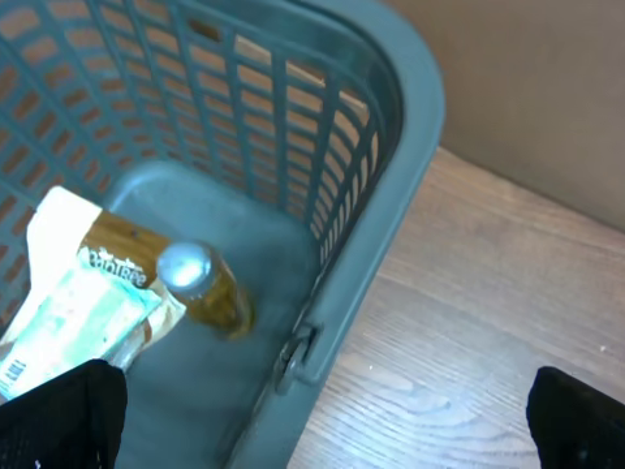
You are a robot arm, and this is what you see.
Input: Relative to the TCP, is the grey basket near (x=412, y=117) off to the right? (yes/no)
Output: Yes
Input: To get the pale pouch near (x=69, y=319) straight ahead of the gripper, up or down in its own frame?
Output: Down
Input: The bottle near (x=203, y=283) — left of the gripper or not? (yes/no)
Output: Yes
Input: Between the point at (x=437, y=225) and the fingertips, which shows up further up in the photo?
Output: The point at (x=437, y=225)
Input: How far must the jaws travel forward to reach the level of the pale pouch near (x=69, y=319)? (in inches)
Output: About 7.8 in
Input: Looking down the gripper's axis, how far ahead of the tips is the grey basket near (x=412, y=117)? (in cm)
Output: About 11.6 cm
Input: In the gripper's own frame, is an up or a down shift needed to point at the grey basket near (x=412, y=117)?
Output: Up
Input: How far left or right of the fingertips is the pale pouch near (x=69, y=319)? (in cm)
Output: 20.0 cm left
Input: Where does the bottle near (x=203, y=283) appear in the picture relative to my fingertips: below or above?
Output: Above
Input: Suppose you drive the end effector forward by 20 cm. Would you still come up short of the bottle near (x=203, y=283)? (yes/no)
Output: No
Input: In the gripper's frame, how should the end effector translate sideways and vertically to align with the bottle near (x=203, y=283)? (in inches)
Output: 2.7 in left / 2.4 in down
